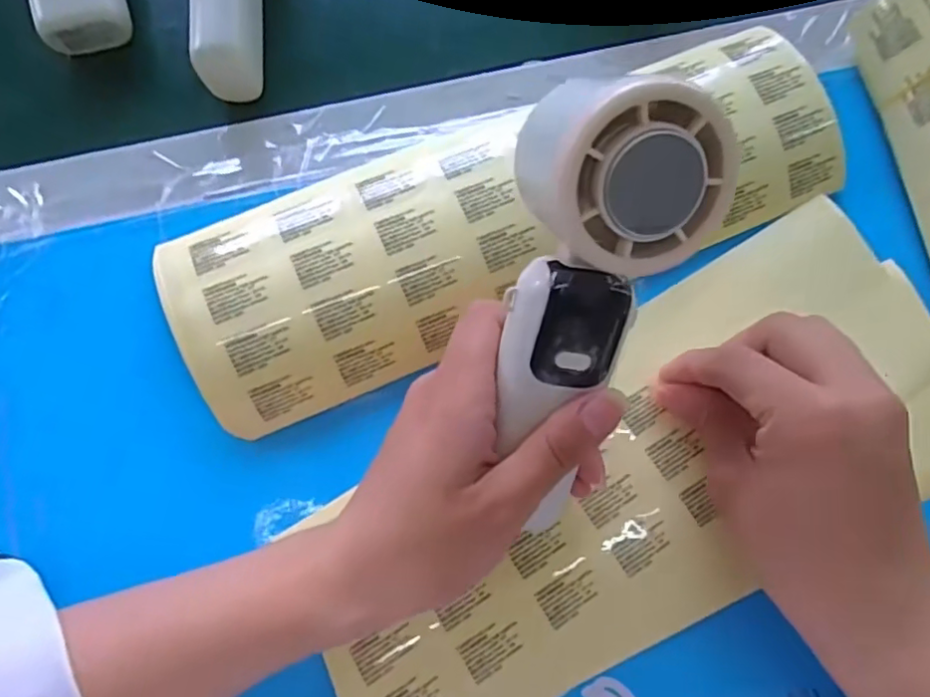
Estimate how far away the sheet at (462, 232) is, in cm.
28.6
